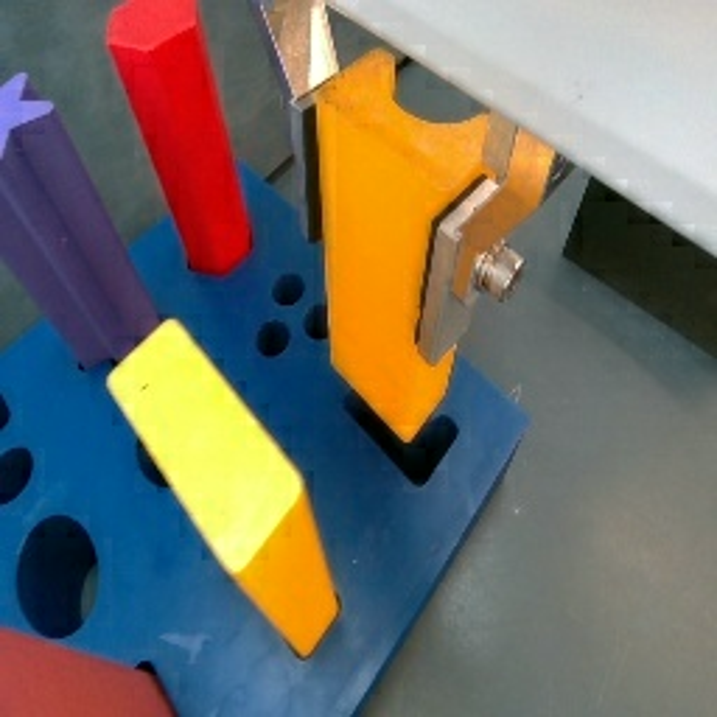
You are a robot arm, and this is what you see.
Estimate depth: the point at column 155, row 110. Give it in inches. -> approximately 7.5 inches
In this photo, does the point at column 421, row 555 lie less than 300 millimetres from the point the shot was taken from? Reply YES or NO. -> YES
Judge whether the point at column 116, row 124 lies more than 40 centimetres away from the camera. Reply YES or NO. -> NO
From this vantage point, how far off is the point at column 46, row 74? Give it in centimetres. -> approximately 27.7 centimetres
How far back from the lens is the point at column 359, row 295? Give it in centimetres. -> approximately 15.4 centimetres
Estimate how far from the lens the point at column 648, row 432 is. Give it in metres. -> approximately 0.256 metres
